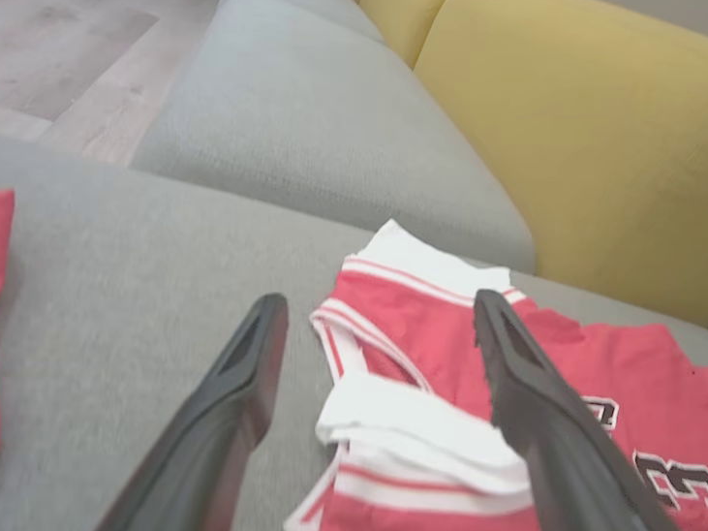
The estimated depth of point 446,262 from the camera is 17 in.
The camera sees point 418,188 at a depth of 25 in.
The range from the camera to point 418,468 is 9 in.
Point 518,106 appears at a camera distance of 36 in.
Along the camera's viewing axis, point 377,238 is 17 in out.
